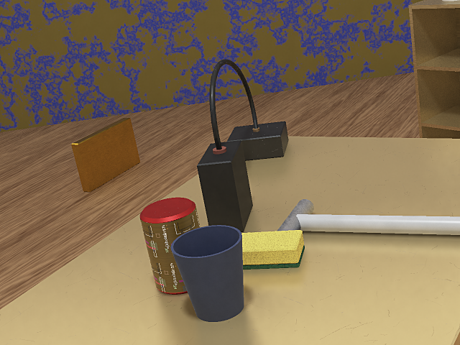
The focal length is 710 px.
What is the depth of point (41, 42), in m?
4.38
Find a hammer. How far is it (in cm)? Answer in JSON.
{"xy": [368, 223], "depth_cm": 98.4}
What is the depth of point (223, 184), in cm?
104.9
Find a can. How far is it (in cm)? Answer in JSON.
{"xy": [162, 233], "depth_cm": 89.3}
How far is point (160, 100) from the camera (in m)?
4.44
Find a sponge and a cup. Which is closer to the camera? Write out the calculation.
Sponge: pixel (272, 249), depth ≈ 93.9 cm
Cup: pixel (212, 272), depth ≈ 81.4 cm
Comparison: 81.4 < 93.9
Closer: cup
